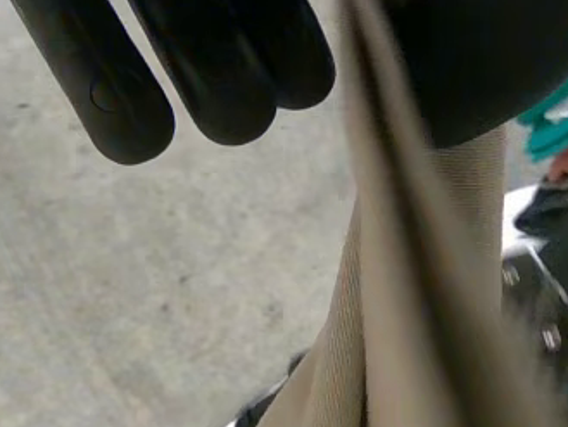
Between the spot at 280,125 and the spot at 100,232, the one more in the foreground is the spot at 100,232.
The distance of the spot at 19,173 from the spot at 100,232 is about 0.11 m.
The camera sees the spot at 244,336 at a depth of 0.83 m.
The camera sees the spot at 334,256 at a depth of 0.91 m.
